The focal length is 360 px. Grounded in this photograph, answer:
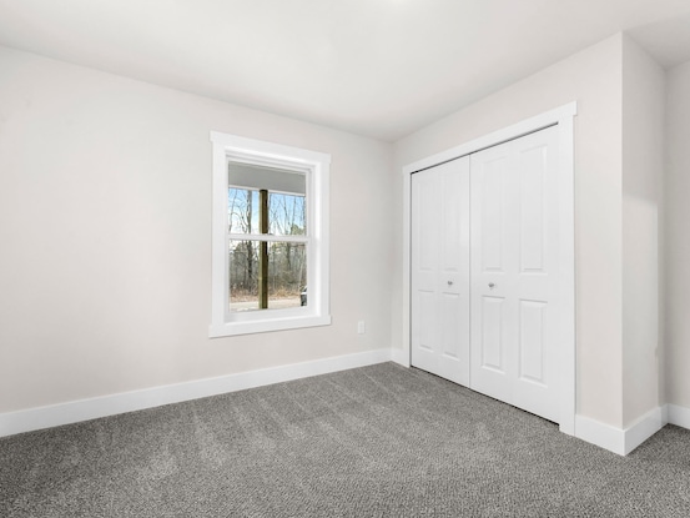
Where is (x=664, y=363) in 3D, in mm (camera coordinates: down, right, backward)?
(708, 2159, -2371)

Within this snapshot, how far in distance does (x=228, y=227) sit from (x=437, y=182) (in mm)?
1943

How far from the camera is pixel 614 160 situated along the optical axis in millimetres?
2056

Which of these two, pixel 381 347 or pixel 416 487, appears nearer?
pixel 416 487

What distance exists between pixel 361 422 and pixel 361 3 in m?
2.48

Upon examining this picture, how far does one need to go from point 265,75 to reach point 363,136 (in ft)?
4.64

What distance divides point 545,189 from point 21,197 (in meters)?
3.41

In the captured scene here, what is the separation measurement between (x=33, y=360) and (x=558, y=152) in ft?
12.0

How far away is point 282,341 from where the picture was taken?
3.32 m

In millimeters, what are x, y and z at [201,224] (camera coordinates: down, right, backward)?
(-280, -1149, -2968)

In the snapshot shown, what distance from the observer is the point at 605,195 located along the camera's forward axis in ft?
6.86

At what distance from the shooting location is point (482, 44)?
2.18 metres

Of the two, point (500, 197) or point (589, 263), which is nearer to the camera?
point (589, 263)

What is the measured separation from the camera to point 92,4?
1946 mm

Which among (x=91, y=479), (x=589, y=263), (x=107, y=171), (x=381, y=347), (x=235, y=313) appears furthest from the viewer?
(x=381, y=347)

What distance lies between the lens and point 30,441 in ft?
7.32

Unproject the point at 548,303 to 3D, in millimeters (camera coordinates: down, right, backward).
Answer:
(304, 1377, -2404)

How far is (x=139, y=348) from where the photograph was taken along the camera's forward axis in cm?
271

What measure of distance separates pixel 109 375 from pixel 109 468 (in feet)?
2.79

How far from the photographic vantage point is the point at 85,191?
2.55 m

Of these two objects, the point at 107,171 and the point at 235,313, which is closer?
the point at 107,171

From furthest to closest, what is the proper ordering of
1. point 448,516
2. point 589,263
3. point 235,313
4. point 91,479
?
point 235,313 > point 589,263 > point 91,479 > point 448,516

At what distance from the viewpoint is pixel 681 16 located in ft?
6.19
